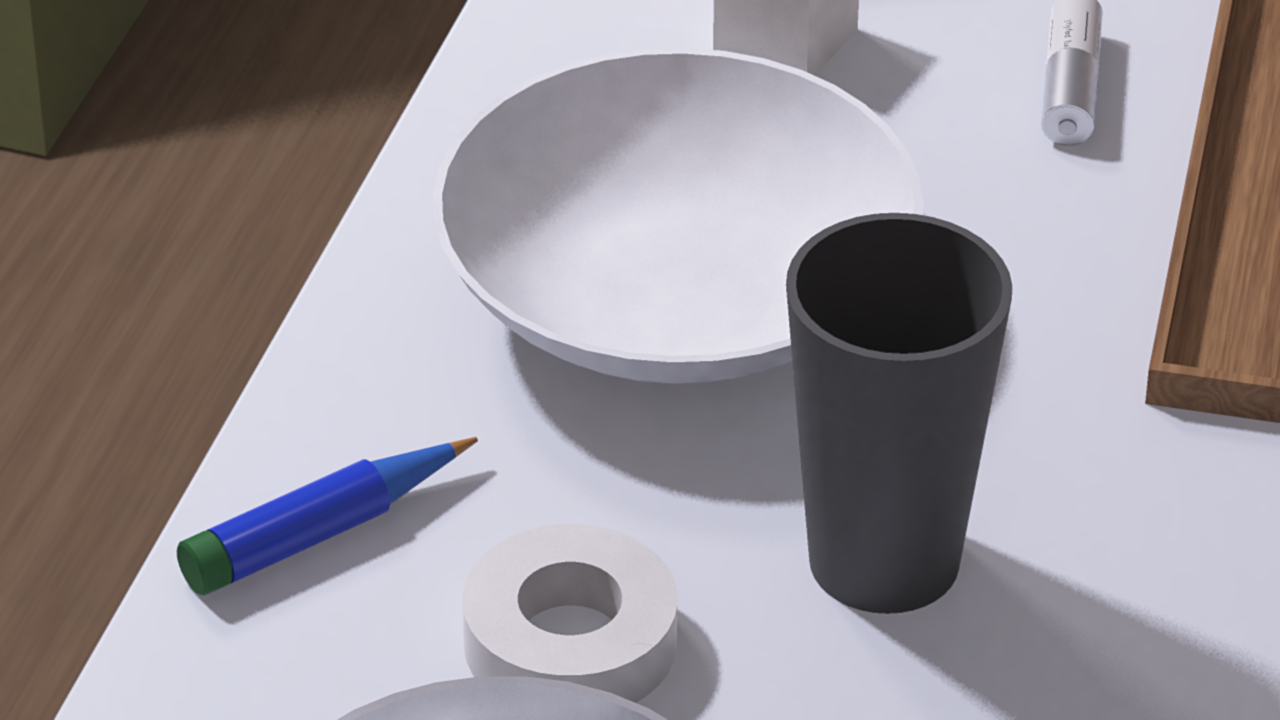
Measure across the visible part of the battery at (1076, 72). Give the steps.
Physical size ≈ 1.8 cm
Edge pixels: (1046, 70), (1097, 74)
Size in pixels = √((1097 - 1046)² + (74 - 70)²) = 51 px
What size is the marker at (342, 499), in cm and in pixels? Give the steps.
Physical size ≈ 10.8 cm
Edge pixels: (182, 572), (477, 438)
Size in pixels = √((477 - 182)² + (572 - 438)²) = 324 px
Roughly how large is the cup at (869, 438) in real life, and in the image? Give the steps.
Physical size ≈ 12.6 cm
Edge pixels: (838, 600), (913, 214)
Size in pixels = √((913 - 838)² + (600 - 214)²) = 393 px
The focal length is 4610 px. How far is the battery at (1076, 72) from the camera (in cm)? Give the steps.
Depth = focal length · physical size / size in pixels = 4610 · 1.8 / 51 = 162.7 cm
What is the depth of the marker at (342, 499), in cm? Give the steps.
Depth = focal length · physical size / size in pixels = 4610 · 10.8 / 324 = 153.7 cm
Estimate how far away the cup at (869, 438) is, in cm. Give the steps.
Depth = focal length · physical size / size in pixels = 4610 · 12.6 / 393 = 147.8 cm
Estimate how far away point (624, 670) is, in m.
1.385
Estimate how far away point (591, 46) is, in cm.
164.0
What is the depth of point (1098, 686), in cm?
140.4
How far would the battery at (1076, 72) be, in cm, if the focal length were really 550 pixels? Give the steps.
Depth = focal length · physical size / size in pixels = 550 · 1.8 / 51 = 19.4 cm
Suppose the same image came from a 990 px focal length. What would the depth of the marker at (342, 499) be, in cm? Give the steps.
Depth = focal length · physical size / size in pixels = 990 · 10.8 / 324 = 33.0 cm
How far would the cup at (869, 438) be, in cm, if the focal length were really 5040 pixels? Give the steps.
Depth = focal length · physical size / size in pixels = 5040 · 12.6 / 393 = 161.6 cm
